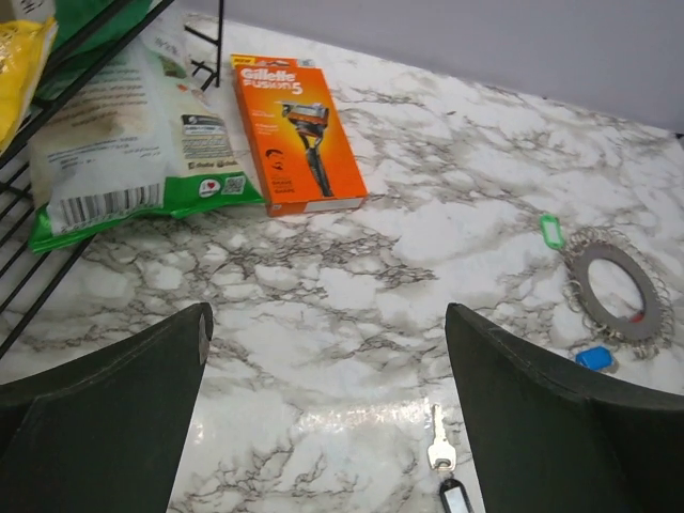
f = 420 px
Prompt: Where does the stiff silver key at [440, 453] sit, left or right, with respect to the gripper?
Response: Hmm, right.

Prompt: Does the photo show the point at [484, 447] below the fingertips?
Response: Yes.

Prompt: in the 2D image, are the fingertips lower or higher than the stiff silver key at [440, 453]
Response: The fingertips are higher in the 2D image.

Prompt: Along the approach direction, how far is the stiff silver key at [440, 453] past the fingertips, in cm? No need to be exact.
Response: Estimated 2 centimetres.

